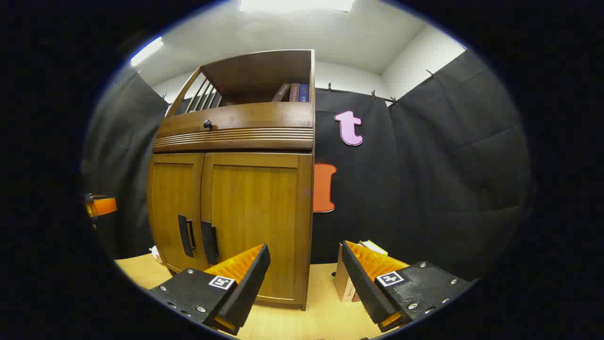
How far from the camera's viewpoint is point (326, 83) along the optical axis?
66.22 inches

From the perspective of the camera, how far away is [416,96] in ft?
2.445

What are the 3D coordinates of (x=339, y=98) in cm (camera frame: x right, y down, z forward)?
(29.2, -67.3, 103.2)

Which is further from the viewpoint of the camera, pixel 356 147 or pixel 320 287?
pixel 356 147

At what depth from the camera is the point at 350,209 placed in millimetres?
884

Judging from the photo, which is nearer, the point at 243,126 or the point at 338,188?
the point at 243,126

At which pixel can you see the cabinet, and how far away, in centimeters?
[236, 137], 34.2 centimeters

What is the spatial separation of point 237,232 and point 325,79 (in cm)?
223.2

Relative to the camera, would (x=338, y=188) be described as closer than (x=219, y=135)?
No

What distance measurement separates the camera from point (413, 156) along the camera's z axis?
81.5cm

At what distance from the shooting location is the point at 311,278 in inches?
24.66

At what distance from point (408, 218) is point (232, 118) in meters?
1.099

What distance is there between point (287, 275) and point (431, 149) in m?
1.014

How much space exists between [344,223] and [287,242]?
2.133 ft

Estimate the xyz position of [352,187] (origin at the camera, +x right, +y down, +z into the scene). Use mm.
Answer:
(311, 97, 907)

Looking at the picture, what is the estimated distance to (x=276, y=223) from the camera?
1.065 feet

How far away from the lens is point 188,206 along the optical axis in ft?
1.071

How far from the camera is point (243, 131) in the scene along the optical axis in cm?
34.5
